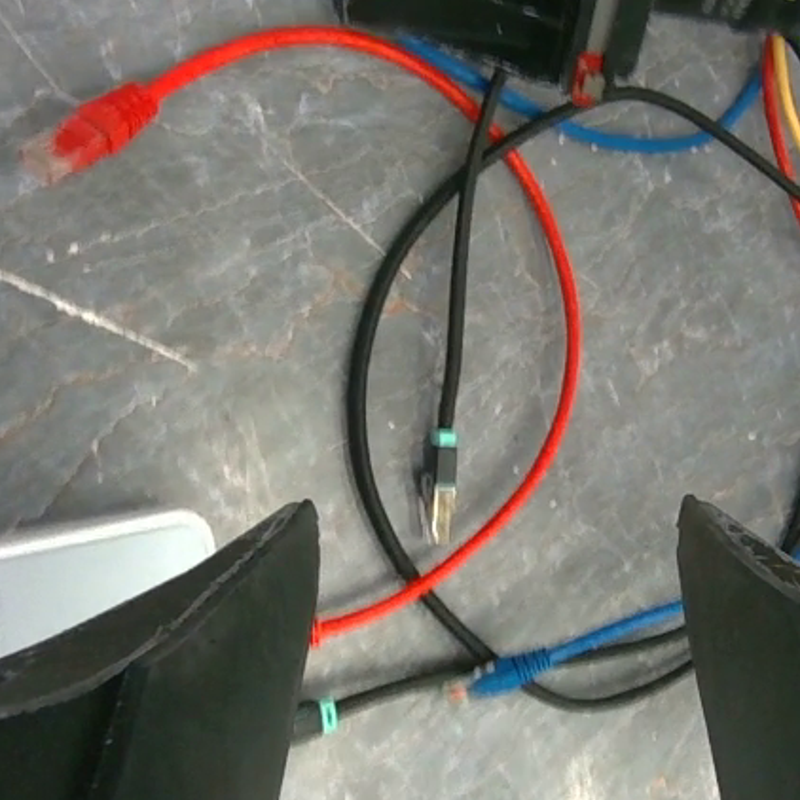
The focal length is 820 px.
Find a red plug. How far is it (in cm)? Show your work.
Pixel: (114, 116)
Edges: (24, 166), (157, 100)
Apparent size = √((157 - 24)² + (166 - 100)²) = 148 px
Actual size ≈ 4.3 cm
Distance = focal length × actual size / apparent size = 820 × 4.3 / 148 = 23.8 cm
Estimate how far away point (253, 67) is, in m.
0.279
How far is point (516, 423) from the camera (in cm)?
35.1
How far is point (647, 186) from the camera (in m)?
0.394
